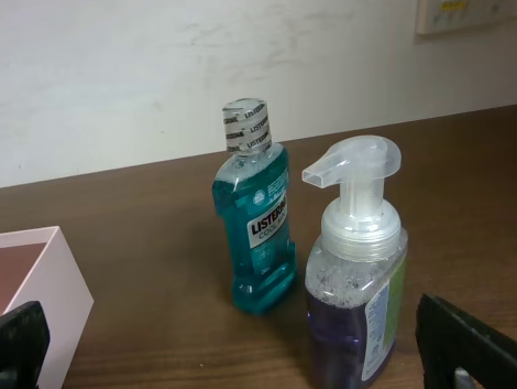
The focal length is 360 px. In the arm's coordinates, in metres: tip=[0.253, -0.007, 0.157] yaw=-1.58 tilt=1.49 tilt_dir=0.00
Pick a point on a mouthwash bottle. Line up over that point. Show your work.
Mouthwash bottle: pixel (249, 188)
Where the gripper would land: below the picture
Offset right in the picture ~ 0.015 m
Offset up in the picture ~ 0.153 m
Picture right, in the arm's axes = (cos(yaw), sin(yaw)) = (cos(-1.58), sin(-1.58)) = (-0.009, -1.000)
Picture up, in the arm's axes = (-sin(yaw), cos(yaw)) = (1.000, -0.009)
Move = offset right * picture right + offset up * picture up = 0.015 * (-0.009, -1.000) + 0.153 * (1.000, -0.009) = (0.153, -0.016) m
Goal = tip + move = (0.253, -0.007) + (0.153, -0.016) = (0.406, -0.023) m
Distance to move = sqrt(0.153**2 + (-0.016)**2) = 0.154 m
Already lined up (within 0.02 m)? 0.154 >= 0.02, so no
